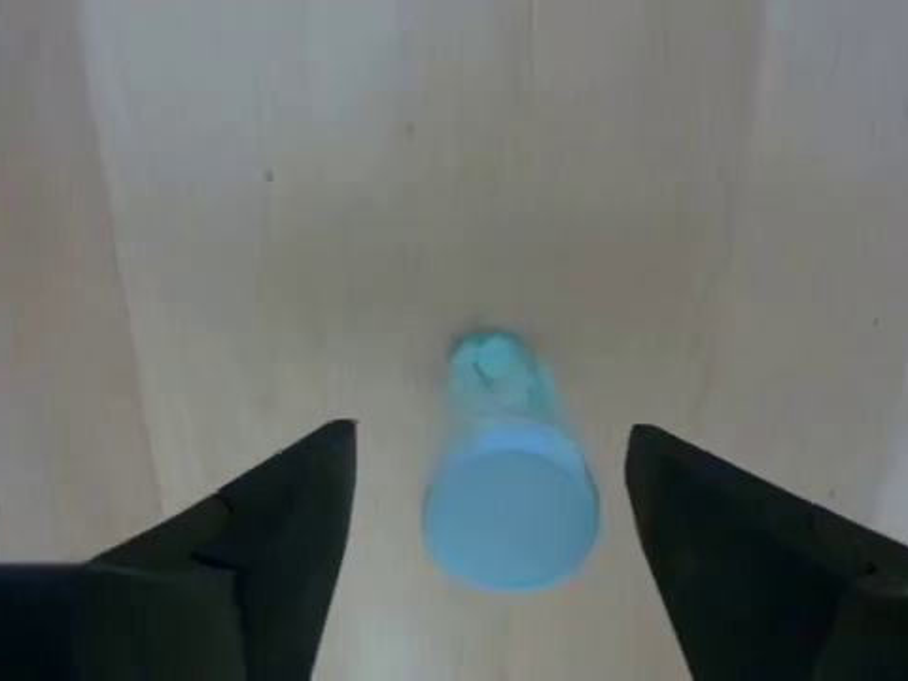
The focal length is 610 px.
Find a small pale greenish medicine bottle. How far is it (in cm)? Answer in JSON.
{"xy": [509, 496], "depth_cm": 8.8}
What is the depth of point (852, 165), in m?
0.130
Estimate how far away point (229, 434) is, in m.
0.154
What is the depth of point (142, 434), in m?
0.155
